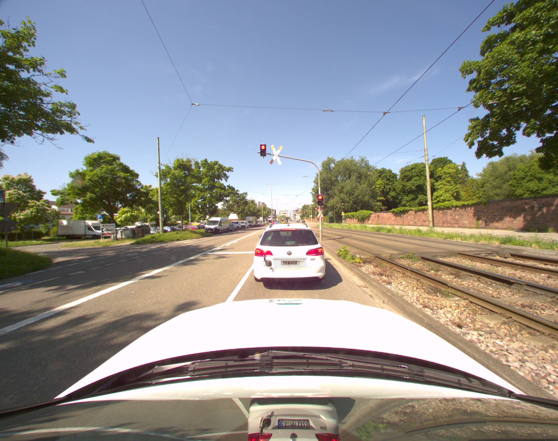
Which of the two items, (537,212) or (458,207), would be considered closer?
(537,212)

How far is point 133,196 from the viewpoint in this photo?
26.1m

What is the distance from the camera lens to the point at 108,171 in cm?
2110

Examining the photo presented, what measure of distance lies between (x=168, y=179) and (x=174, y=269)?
66.8 feet

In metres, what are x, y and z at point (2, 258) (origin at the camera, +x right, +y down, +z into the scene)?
(-10.99, 1.50, 8.19)

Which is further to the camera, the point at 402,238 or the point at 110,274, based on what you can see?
the point at 402,238

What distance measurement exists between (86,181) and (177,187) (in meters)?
8.05

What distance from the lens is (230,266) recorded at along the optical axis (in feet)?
23.1

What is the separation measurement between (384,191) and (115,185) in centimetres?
7718

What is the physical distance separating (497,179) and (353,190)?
1777 inches

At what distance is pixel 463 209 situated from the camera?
56.0 ft

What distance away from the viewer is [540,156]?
460 inches

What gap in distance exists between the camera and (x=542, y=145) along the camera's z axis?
34.7 ft

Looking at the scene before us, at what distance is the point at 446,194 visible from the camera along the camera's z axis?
212ft

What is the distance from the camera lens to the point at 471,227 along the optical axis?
16346 mm

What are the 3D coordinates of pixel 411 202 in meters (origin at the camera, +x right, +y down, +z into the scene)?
(47.43, -5.99, 76.84)

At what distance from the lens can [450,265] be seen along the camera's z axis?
6.12m

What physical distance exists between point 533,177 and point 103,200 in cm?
8176

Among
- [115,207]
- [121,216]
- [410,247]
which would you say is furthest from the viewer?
[121,216]

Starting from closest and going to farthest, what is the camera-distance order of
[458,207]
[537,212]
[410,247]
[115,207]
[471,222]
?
[410,247] → [537,212] → [471,222] → [458,207] → [115,207]

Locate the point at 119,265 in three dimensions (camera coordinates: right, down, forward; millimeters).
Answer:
(-6503, 1809, 8317)

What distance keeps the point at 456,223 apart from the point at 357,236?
9.87m

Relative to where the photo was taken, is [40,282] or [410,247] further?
[410,247]
